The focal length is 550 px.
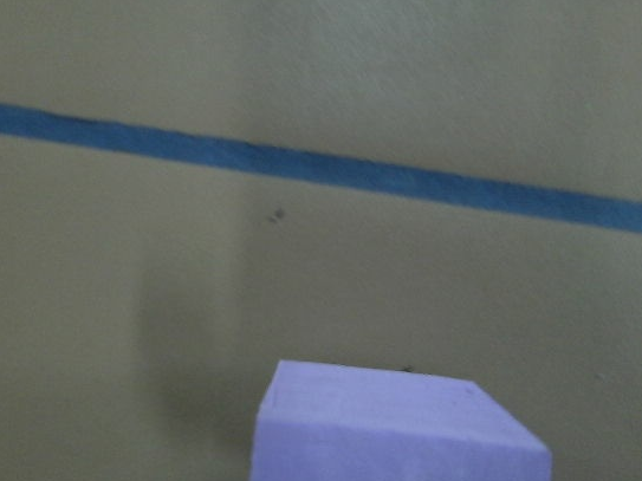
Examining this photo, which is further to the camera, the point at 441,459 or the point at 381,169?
the point at 381,169

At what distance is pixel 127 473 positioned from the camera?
176 mm

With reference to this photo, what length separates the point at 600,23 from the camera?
18.1cm

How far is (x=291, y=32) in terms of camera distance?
181mm

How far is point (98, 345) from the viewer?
6.99 inches

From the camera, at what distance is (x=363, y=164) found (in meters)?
0.179

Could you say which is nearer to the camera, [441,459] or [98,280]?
[441,459]

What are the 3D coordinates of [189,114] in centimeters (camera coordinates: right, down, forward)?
(-4.3, -4.2, 18.1)

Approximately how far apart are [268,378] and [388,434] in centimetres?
7.8

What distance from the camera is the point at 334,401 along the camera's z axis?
119mm

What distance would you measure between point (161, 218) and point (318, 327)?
0.063 meters

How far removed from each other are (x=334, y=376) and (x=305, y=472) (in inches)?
1.78

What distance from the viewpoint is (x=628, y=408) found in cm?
17.5

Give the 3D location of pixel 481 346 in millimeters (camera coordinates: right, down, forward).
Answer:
(52, 34, 177)

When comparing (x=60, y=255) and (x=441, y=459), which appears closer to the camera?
(x=441, y=459)

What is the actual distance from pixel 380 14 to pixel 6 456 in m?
0.189

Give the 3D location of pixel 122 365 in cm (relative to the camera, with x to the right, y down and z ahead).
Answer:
(-6.4, 4.1, 17.7)

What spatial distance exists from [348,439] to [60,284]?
120mm

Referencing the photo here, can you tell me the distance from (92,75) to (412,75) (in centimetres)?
10.6

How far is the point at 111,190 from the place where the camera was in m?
0.180

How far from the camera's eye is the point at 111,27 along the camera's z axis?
0.182 metres
